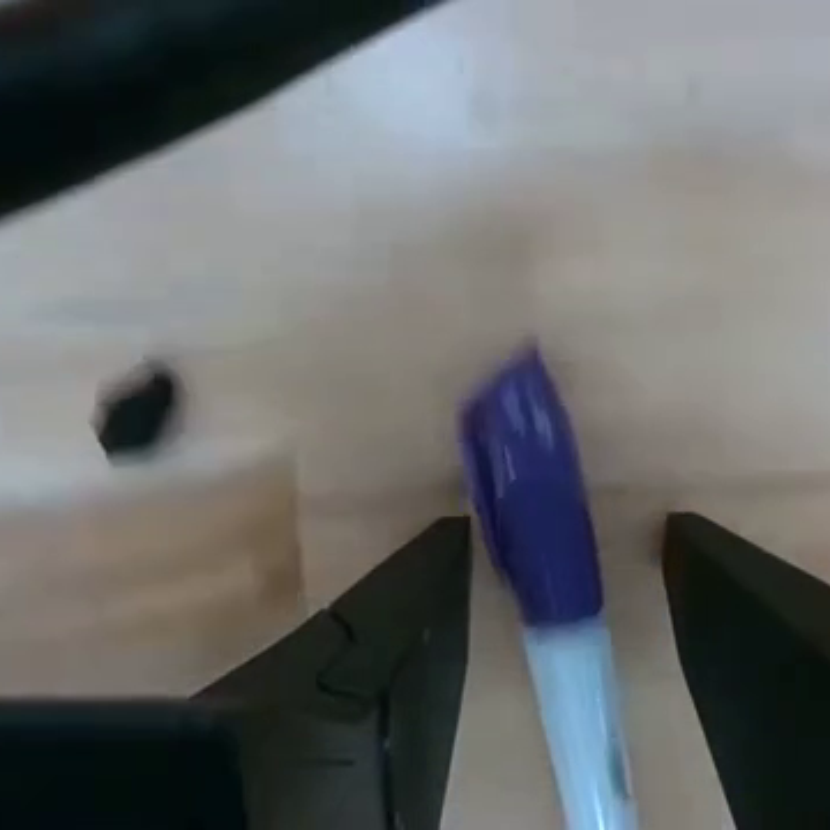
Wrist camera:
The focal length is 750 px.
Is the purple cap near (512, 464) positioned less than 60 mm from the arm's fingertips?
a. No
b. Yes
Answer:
b
